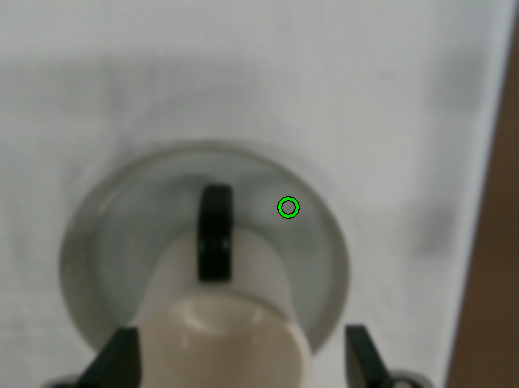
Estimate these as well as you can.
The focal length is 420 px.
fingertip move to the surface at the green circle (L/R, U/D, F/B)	Right by 24 mm, up by 36 mm, forward by 101 mm.
